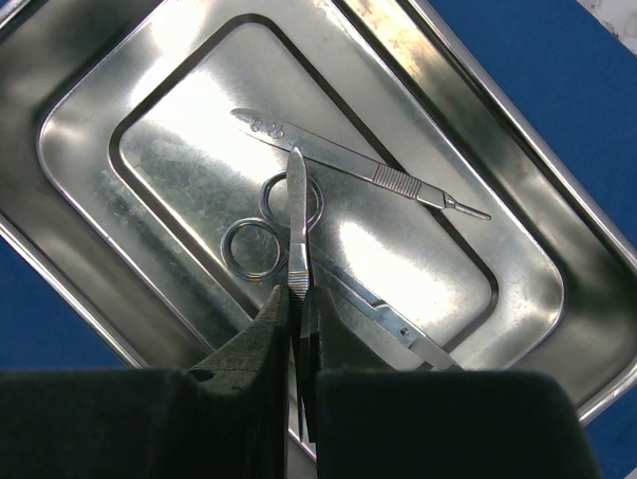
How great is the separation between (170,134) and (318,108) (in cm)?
6.6

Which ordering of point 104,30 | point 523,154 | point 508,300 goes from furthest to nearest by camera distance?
point 508,300 > point 104,30 > point 523,154

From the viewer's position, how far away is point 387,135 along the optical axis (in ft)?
0.59

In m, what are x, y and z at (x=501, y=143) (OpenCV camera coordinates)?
(0.068, -0.036, 0.154)

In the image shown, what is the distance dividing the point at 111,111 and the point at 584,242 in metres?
0.20

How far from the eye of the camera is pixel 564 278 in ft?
0.61

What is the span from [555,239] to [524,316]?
38 millimetres

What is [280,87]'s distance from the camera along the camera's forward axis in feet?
0.59

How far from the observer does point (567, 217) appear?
151 millimetres

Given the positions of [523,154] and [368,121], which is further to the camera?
[368,121]

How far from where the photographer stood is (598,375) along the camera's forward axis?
153mm

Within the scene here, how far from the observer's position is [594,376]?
0.15 meters

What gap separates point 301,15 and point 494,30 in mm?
83

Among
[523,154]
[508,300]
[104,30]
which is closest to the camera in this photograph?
[523,154]

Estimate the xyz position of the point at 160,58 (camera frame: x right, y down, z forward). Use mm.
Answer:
(-68, -78, 179)

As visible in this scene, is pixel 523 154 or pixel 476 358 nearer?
pixel 523 154

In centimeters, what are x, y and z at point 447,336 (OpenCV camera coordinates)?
(5.9, 4.4, 18.9)

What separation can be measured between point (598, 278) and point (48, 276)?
0.678 feet

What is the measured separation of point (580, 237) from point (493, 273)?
0.04m

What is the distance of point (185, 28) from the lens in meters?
0.18

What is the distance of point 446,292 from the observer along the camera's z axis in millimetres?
187

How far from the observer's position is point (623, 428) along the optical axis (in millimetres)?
190

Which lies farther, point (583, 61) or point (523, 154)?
point (583, 61)
